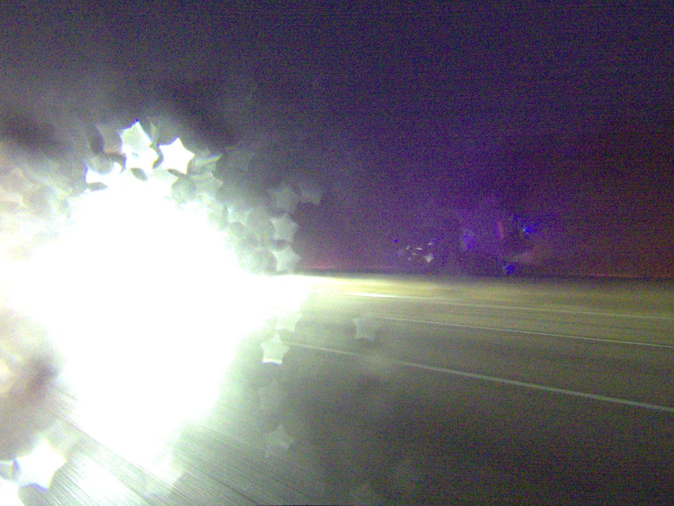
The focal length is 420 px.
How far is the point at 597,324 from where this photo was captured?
940cm

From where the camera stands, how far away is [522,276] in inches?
631

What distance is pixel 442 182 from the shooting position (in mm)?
55989

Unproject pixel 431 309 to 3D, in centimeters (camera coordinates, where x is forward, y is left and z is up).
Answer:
(1204, -265, -154)

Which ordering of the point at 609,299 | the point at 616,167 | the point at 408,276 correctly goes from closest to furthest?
1. the point at 609,299
2. the point at 408,276
3. the point at 616,167

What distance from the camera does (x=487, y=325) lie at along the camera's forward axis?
943 centimetres

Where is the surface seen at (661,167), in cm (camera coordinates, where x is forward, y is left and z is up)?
(3753, -2738, 700)

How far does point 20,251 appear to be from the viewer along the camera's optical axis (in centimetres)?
6354

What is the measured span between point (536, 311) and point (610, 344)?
529 centimetres

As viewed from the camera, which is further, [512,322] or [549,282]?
[549,282]

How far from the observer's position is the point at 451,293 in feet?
47.8

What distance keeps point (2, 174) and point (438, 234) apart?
65429 mm

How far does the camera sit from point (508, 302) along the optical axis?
13335 millimetres

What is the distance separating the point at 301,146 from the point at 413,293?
1387cm

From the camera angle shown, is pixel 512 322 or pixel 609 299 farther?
pixel 609 299

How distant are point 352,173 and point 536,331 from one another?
5383 centimetres

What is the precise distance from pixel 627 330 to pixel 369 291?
8829 mm

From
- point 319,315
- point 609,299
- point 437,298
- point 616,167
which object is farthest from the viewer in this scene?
point 616,167

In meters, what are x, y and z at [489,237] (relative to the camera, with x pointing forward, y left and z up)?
(53.20, -18.74, 1.84)

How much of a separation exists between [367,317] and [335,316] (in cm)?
82

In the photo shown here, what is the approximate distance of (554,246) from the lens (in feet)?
132

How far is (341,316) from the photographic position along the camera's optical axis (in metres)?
10.8

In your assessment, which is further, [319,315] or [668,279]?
[668,279]
